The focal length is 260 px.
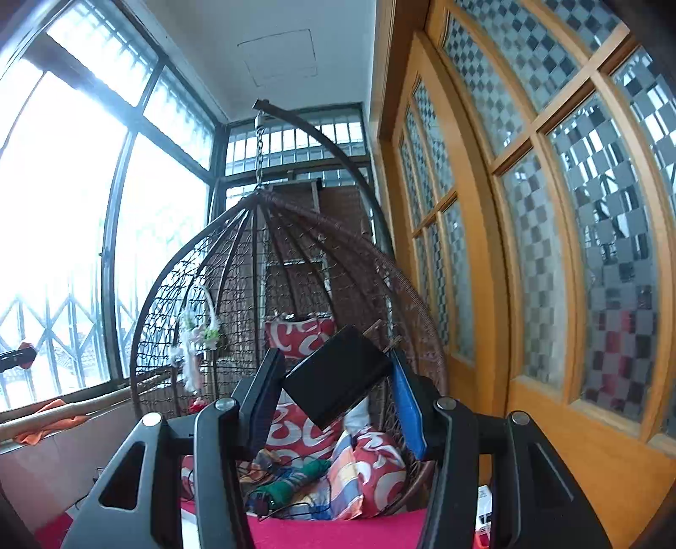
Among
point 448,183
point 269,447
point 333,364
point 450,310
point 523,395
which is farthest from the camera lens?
point 269,447

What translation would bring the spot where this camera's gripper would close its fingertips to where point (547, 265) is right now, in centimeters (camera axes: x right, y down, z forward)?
(41.1, -7.5, 25.2)

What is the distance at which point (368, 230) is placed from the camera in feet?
5.327

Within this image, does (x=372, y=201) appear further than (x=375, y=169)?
No

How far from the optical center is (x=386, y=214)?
4.595ft

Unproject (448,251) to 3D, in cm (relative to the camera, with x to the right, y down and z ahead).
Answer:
(36.7, -10.7, 78.4)

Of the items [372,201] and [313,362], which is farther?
[372,201]

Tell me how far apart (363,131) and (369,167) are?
365mm

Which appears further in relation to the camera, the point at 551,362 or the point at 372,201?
the point at 372,201

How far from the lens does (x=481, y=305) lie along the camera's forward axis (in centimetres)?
56.1

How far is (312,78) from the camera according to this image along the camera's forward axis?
1.422 metres

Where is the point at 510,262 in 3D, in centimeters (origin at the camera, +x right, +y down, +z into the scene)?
(39.8, -5.0, 49.6)

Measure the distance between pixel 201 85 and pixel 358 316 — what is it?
188.3 centimetres

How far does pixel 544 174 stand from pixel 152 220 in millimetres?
1623

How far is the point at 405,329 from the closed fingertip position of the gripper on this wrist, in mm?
735

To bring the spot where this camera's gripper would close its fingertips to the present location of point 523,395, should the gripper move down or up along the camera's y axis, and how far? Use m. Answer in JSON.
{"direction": "down", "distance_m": 0.206}

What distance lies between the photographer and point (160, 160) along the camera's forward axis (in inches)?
44.48

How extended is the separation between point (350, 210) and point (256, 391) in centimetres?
164.2

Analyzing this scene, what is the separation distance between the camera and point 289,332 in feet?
3.613

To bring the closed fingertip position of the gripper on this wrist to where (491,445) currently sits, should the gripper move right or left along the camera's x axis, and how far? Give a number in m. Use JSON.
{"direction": "right", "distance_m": 0.048}

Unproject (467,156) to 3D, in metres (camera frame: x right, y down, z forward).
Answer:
(0.330, -0.320, 0.533)

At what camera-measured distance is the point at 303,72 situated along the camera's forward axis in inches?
53.19

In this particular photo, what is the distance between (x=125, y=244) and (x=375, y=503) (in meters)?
1.409

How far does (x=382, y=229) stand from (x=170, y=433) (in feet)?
3.333

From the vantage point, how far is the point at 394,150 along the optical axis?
132.0 cm

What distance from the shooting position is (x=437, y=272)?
3.042 ft

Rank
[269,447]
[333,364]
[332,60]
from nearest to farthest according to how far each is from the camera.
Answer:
[333,364] → [269,447] → [332,60]
